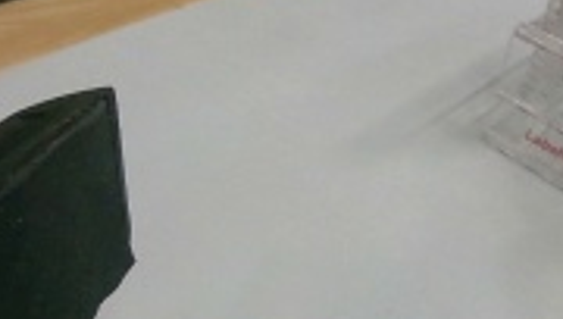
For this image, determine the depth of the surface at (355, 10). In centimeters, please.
45 cm
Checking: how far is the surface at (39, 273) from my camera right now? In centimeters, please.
8 cm
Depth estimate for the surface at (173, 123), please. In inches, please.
14 in
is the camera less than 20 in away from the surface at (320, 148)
Yes
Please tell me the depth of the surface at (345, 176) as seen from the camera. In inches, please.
13 in
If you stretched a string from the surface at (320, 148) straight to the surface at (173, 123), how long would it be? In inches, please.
3 in
